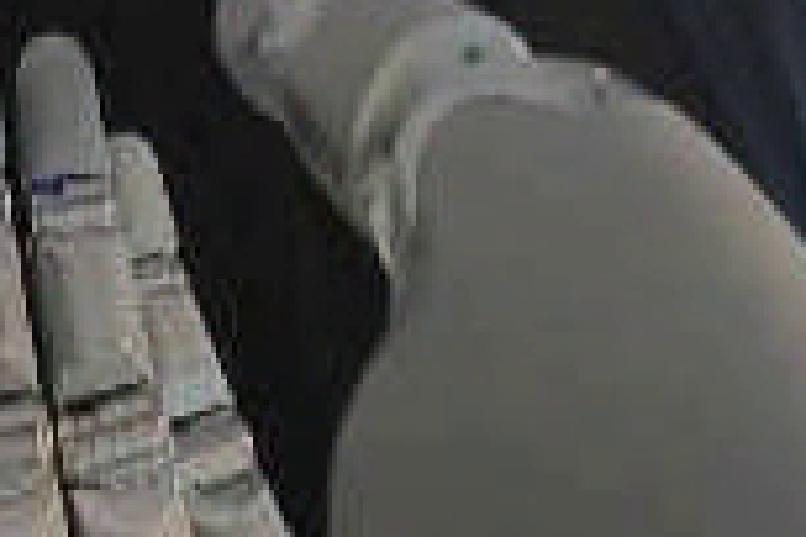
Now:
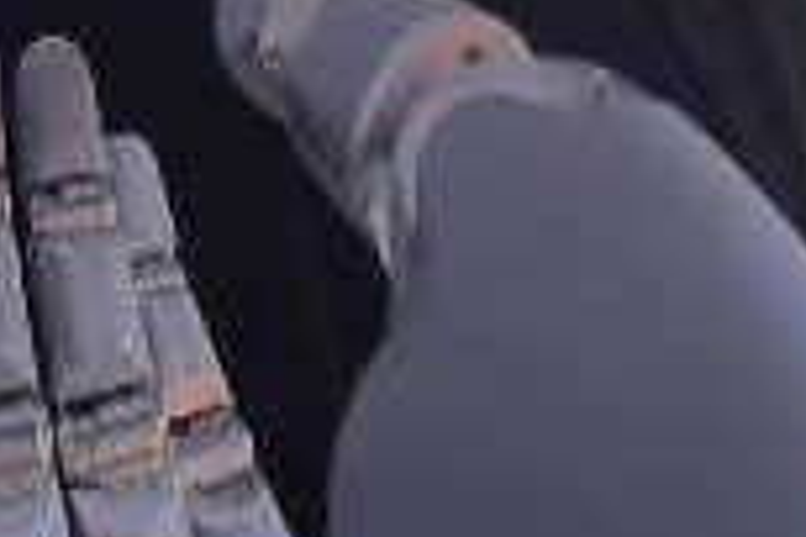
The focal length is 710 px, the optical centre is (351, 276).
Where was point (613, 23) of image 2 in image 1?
[617, 25]
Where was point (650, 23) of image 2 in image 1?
[654, 25]
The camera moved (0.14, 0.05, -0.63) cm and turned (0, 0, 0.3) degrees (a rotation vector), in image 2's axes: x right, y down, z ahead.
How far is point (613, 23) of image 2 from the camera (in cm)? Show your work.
Same point in image 1: (617, 25)
Lens distortion: too large to triangulate
Depth by eye ≈ 86.5 cm
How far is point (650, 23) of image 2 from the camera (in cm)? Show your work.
Same point in image 1: (654, 25)
Lens distortion: too large to triangulate
Depth by eye ≈ 91.4 cm
